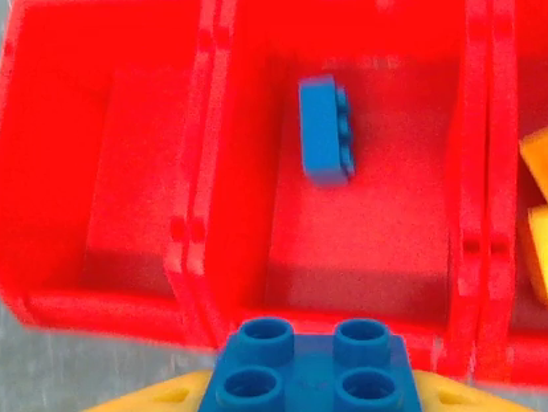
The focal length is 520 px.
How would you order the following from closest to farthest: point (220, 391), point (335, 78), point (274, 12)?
point (220, 391), point (274, 12), point (335, 78)

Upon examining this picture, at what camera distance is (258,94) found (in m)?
0.265

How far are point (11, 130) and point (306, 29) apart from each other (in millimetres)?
160

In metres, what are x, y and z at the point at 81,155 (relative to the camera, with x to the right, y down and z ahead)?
(-0.116, -0.030, 0.322)

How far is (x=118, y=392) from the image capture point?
1.020 ft

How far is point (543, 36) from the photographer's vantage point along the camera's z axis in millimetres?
241

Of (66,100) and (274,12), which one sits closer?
(274,12)

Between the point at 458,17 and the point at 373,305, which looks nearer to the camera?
the point at 458,17

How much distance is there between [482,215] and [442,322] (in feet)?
0.289

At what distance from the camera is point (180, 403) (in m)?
0.079

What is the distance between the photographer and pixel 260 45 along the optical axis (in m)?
0.260

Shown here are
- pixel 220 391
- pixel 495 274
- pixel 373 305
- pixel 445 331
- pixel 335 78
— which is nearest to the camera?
pixel 220 391

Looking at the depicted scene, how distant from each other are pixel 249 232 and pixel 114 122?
136mm

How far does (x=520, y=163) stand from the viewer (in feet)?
0.843

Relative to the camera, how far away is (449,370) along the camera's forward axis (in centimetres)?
22.1

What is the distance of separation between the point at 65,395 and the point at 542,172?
297mm

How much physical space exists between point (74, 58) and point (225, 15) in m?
0.115

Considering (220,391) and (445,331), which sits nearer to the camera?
(220,391)

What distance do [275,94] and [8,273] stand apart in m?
0.168

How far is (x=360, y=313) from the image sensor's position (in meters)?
0.272

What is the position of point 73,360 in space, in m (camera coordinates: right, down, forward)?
(-0.121, 0.094, 0.324)

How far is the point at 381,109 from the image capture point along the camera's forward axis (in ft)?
0.943

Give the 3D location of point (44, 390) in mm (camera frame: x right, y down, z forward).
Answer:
(-139, 112, 326)
